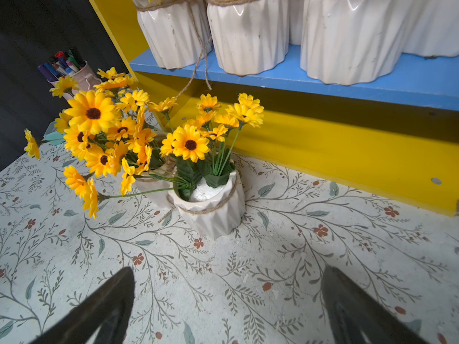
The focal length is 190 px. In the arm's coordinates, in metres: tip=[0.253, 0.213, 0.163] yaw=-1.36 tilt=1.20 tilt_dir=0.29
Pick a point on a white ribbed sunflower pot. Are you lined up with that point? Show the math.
White ribbed sunflower pot: pixel (211, 208)
Where the gripper would land if it went straight down: (258, 319)
Offset right in the picture ≈ -0.040 m
Offset up in the picture ≈ 0.089 m
Picture right, in the arm's axes = (cos(yaw), sin(yaw)) = (cos(-1.36), sin(-1.36)) = (0.209, -0.978)
Picture up, in the arm's axes = (-sin(yaw), cos(yaw)) = (0.978, 0.209)
Move = offset right * picture right + offset up * picture up = -0.040 * (0.209, -0.978) + 0.089 * (0.978, 0.209) = (0.079, 0.058) m
New position = tip + move = (0.253, 0.213) + (0.079, 0.058) = (0.332, 0.271) m
Distance to move = sqrt(0.079^2 + 0.058^2) = 0.098 m
Lined up (within 0.02 m)? 0.098 >= 0.02, so no
